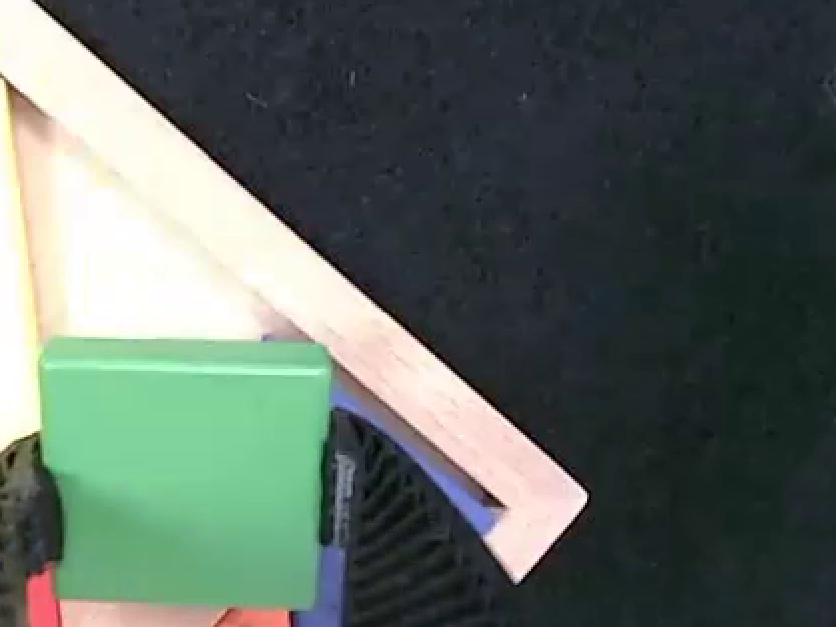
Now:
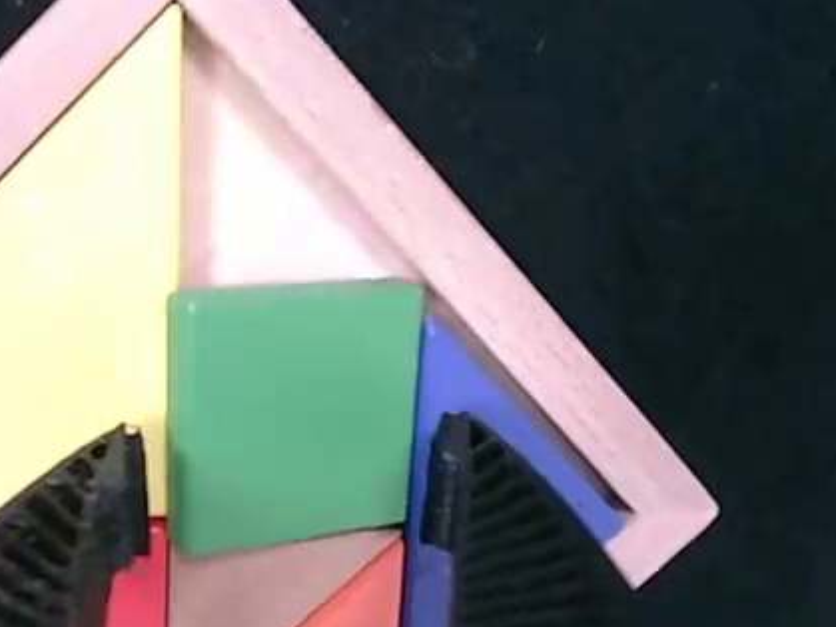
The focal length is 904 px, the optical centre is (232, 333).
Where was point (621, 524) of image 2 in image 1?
[494, 519]
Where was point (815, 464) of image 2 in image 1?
[682, 445]
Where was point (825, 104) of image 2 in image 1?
[639, 104]
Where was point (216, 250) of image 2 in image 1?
[71, 303]
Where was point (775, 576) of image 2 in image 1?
[660, 557]
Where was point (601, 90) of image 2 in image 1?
[419, 114]
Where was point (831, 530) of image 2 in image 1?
[709, 507]
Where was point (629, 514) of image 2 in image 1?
[500, 509]
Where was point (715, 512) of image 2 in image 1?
[584, 499]
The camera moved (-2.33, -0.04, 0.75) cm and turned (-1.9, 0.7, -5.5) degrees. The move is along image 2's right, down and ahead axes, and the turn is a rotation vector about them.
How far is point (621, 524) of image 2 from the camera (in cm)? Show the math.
Same point in image 1: (494, 519)
Lens distortion: small
Without the rotation = (494, 519) rotated by (1.9, -0.7, 5.5) degrees = (463, 511)
Disparity in x = 463 − 621 = -158 px
Pixels from centre = 463 − 232 = 231 px
Depth = (focal length × move right − pixels from centre × move ahead) / disparity = (904 × (-2.33) − 231 × 0.75) / (-158) = (-2106.32 − 173.25) / (-158) = -2279.57 / (-158) = 14.4 cm
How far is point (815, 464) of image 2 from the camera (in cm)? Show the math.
Same point in image 1: (682, 445)
Lens distortion: small
Without the rotation = (682, 445) rotated by (1.9, -0.7, 5.5) degrees = (655, 456)
Disparity in x = 655 − 815 = -160 px
Pixels from centre = 655 − 232 = 423 px
Depth = (focal length × move right − pixels from centre × move ahead) / disparity = (904 × (-2.33) − 423 × 0.75) / (-160) = (-2106.32 − 317.25) / (-160) = -2423.57 / (-160) = 15.1 cm
